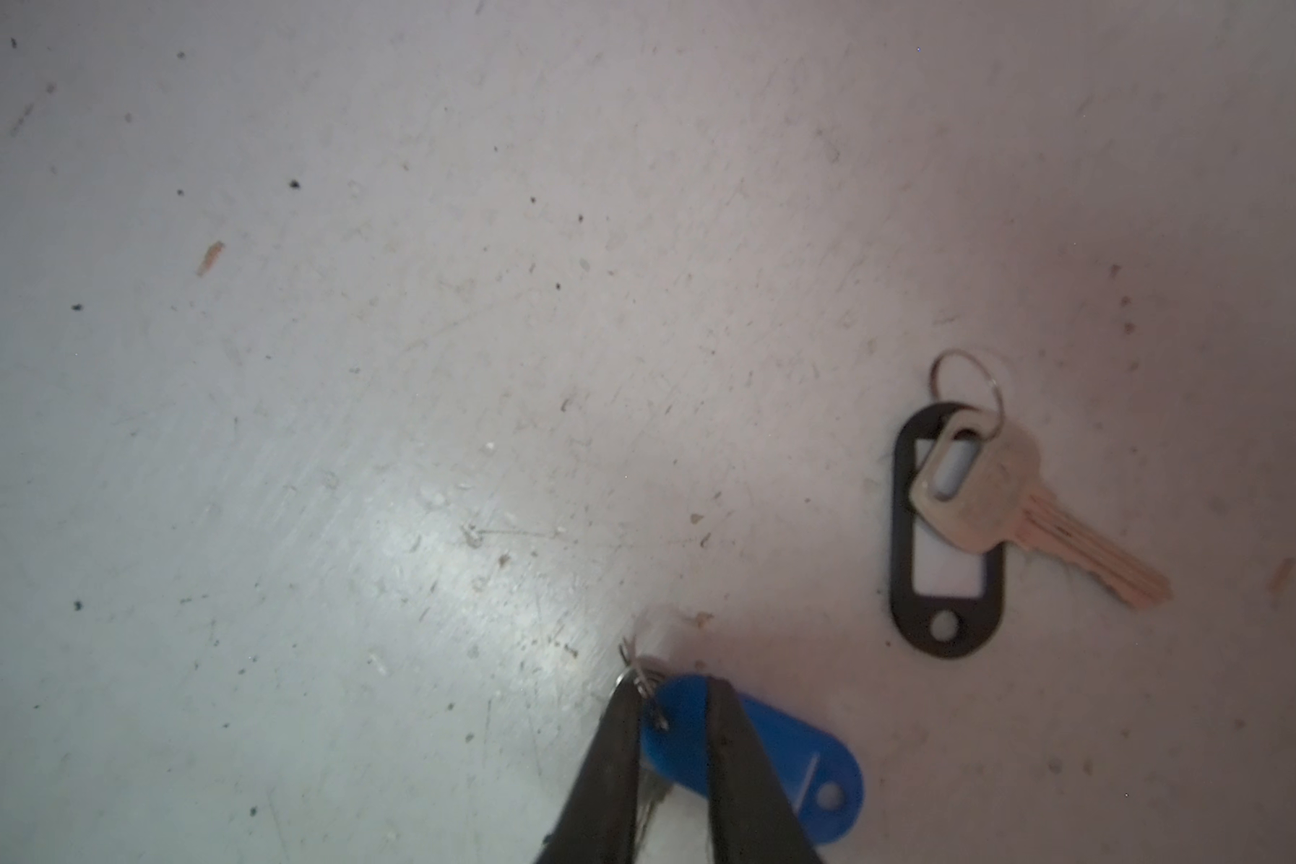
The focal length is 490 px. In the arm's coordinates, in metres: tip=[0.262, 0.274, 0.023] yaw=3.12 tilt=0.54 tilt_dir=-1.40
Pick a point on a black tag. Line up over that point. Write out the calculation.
Black tag: at (902, 540)
Where the gripper would land: (665, 688)
Gap right in the image ≈ 0.049 m
Gap up in the image ≈ 0.029 m
Image right, in the arm's axes = (cos(yaw), sin(yaw)) = (cos(3.12), sin(3.12)) = (-1.000, 0.022)
Image up, in the arm's axes = (-sin(yaw), cos(yaw)) = (-0.022, -1.000)
Move = gap right · image right + gap up · image up = 0.049 · (-1.000, 0.022) + 0.029 · (-0.022, -1.000) = (-0.050, -0.028) m
Target = tip + move = (0.262, 0.274) + (-0.050, -0.028) = (0.212, 0.246) m
Distance to move = √((-0.050)² + (-0.028)²) = 0.057 m
Lined up before moving (within 0.02 m)? 0.057 ≥ 0.02, so no
